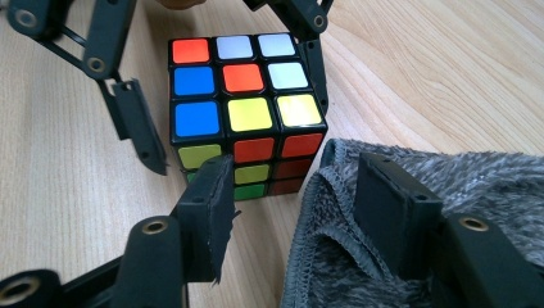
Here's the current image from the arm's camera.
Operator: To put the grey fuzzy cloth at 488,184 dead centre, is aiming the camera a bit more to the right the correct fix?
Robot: yes
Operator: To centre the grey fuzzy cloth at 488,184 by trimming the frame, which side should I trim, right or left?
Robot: left
